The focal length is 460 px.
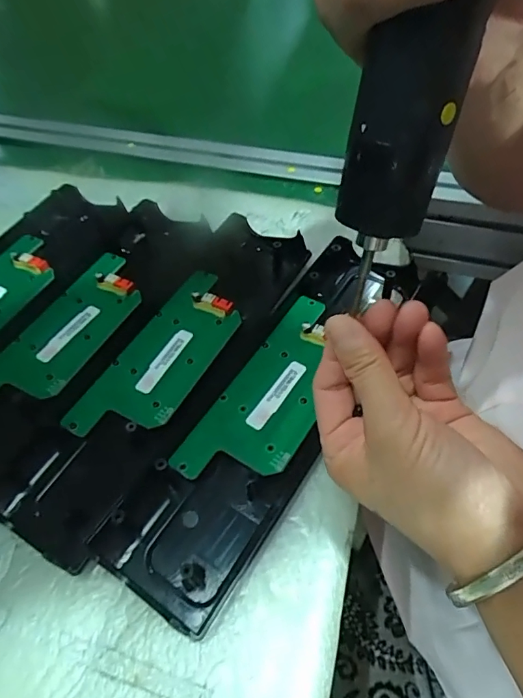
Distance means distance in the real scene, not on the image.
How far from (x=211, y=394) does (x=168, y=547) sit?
8.3cm

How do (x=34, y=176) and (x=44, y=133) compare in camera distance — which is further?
(x=44, y=133)

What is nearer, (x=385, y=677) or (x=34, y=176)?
(x=385, y=677)

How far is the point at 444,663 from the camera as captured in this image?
0.275 metres

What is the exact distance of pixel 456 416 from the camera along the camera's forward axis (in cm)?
21.4

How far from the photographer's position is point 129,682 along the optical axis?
198 millimetres

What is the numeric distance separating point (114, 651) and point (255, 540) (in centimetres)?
7.7

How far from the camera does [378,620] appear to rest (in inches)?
12.41

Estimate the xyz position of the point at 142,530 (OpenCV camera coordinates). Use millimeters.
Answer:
(-59, 90, 230)

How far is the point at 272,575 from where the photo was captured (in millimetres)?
220

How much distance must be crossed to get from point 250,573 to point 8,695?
11.3 centimetres

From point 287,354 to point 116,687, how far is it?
181mm

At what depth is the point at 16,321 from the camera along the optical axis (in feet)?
1.018

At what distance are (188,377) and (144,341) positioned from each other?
4.0cm

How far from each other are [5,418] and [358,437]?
19.9 cm

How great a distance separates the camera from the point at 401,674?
29.5 centimetres

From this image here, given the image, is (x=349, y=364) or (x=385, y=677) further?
(x=385, y=677)

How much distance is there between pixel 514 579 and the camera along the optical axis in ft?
0.523

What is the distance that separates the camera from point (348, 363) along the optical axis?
19.9 cm

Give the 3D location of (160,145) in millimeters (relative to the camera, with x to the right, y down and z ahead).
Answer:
(-101, -203, 464)

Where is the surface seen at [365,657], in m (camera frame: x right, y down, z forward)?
(0.068, 0.202, 0.303)

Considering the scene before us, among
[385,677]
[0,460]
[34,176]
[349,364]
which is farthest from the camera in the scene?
[34,176]

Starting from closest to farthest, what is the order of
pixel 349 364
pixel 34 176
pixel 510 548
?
pixel 510 548 → pixel 349 364 → pixel 34 176
